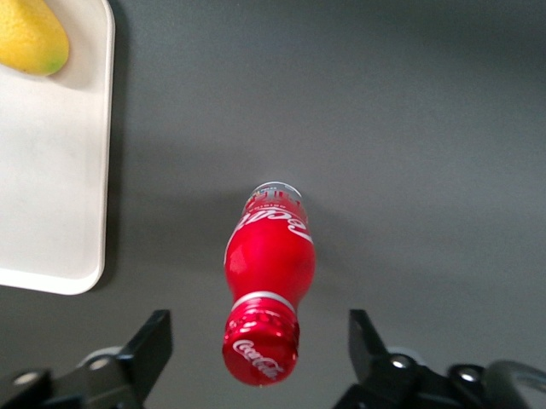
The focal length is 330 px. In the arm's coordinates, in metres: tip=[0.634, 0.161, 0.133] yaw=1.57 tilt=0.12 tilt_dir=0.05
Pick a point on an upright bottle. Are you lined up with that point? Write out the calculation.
Upright bottle: at (267, 285)
Where the gripper would land: (256, 317)
Gap right in the image ~ 0.006 m
Gap up in the image ~ 0.023 m
Image right, in the arm's axes = (cos(yaw), sin(yaw)) = (cos(1.57), sin(1.57)) = (0.001, 1.000)
Image up, in the arm's axes = (-sin(yaw), cos(yaw)) = (-1.000, 0.001)
Move = gap right * image right + gap up * image up = 0.006 * (0.001, 1.000) + 0.023 * (-1.000, 0.001) = (-0.023, 0.006) m
Goal = tip + move = (0.634, 0.161) + (-0.023, 0.006) = (0.611, 0.167) m
Length of the move = sqrt((-0.023)**2 + 0.006**2) = 0.024 m
Lined up (within 0.02 m)? 0.024 >= 0.02, so no
